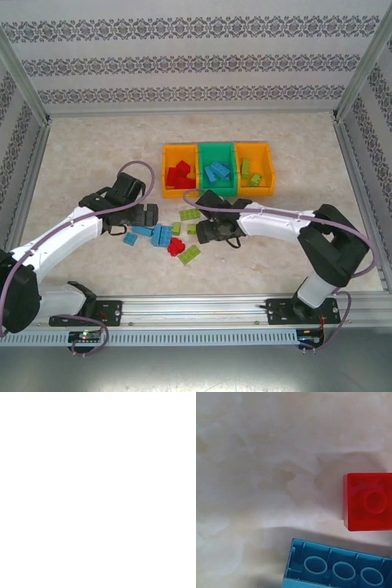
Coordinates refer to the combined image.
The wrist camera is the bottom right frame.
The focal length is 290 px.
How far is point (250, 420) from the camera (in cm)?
17.8
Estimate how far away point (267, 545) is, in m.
0.18
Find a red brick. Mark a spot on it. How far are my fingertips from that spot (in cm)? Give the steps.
Where the fingertips would meet: pixel (327, 587), depth ≈ 9.4 cm
Red brick: pixel (374, 501), depth ≈ 16.1 cm
Forward = object depth - fingertip depth = 16.1 - 9.4 = 6.7 cm
Right of the fingertips ≈ 2.7 cm
Down from the fingertips ≈ -2.4 cm
Straight-line distance = √(forward² + right² + down²) = √(6.7² + 2.7² + (-2.4)²) = 7.6 cm
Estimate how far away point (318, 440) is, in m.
0.18
